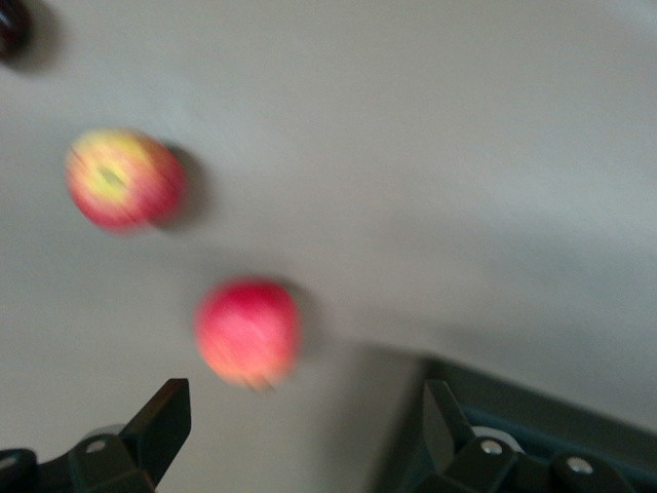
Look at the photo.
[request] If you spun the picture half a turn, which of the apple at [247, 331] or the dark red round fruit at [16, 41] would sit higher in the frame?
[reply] the apple
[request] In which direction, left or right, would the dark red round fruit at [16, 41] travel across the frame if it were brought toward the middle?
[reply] right
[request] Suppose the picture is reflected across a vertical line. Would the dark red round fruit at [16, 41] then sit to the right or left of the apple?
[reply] right
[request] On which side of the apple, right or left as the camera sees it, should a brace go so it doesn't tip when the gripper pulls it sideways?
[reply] right
